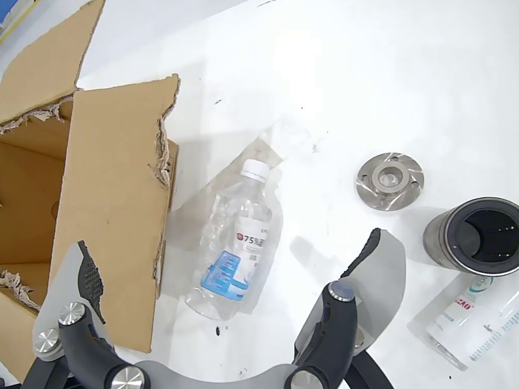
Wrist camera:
Which way should the dark metal cylinder at [483, 237] slide to reach the nearer side edge of the photo, left or right?
A: left
B: right
B

Suppose the dark metal cylinder at [483, 237] leans over sideways onto the small labelled bottle at [232, 244]. Which side of the dark metal cylinder at [483, 237] should be propped, right or left, camera's view?
A: right
B: left
B

If you were aiming the camera, would you swing it right or left to put the box at [72, 165] dead centre?
A: right
B: left
B

